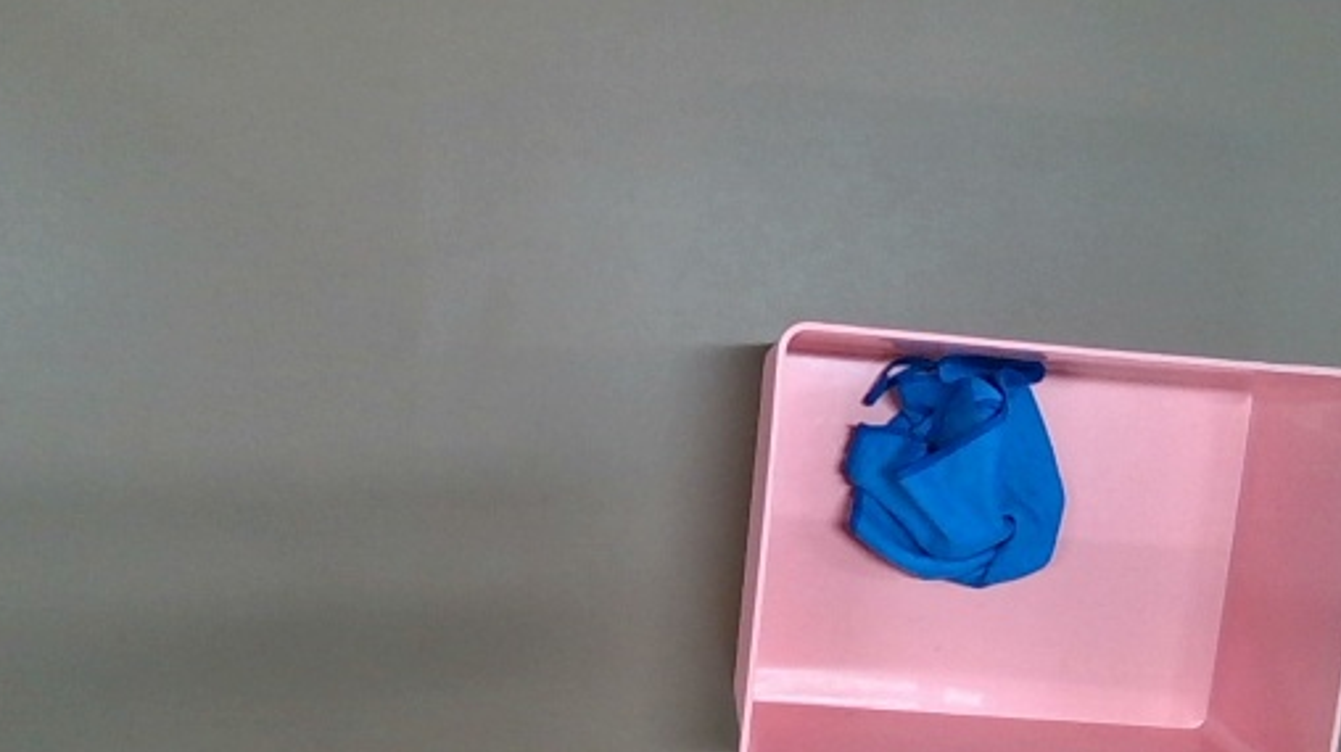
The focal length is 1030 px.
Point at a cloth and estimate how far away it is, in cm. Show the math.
Location: (959, 497)
Opposite edges: (846, 472), (1059, 472)
Span in pixels = 1059 - 846 = 213 px
Actual span ~ 12.5 cm
Distance = focal length * actual span / span in pixels = 1030 * 12.5 / 213 = 60.4 cm
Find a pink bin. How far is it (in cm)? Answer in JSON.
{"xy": [1165, 668], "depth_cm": 64.1}
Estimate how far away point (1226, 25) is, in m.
0.599
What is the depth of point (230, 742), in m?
0.631
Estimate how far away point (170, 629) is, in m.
0.622
